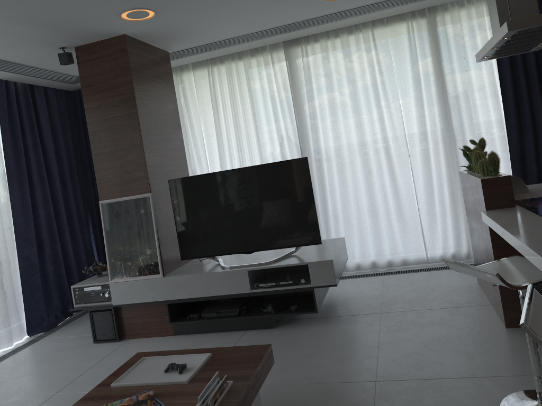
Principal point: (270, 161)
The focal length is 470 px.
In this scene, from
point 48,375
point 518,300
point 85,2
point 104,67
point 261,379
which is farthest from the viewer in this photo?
point 104,67

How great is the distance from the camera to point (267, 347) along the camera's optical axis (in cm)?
243

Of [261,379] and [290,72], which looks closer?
[261,379]

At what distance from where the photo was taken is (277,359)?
3076 millimetres

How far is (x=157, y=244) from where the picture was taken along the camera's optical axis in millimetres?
3852

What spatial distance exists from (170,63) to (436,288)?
10.7 ft

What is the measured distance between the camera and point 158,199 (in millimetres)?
3998

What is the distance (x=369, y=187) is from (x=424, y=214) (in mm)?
613

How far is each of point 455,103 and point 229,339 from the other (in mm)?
3081

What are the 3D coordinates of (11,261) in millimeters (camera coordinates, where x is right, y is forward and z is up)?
(-2516, 4531, -971)

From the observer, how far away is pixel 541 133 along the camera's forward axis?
4.41 metres

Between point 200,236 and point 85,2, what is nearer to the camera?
point 85,2

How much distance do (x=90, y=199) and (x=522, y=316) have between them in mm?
5210

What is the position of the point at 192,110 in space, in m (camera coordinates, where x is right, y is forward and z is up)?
(-0.91, 5.42, 0.59)

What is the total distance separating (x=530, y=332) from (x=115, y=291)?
11.1 ft

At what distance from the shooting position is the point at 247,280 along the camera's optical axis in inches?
144

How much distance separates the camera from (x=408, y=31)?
185 inches

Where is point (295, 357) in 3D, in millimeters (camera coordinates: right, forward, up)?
(158, 3063, -1287)

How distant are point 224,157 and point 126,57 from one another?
69.5 inches

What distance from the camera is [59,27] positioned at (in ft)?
11.5

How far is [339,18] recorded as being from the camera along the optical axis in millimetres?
4446

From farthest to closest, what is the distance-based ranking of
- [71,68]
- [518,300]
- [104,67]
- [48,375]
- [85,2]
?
[71,68] > [104,67] > [48,375] > [85,2] > [518,300]

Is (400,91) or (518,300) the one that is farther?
(400,91)
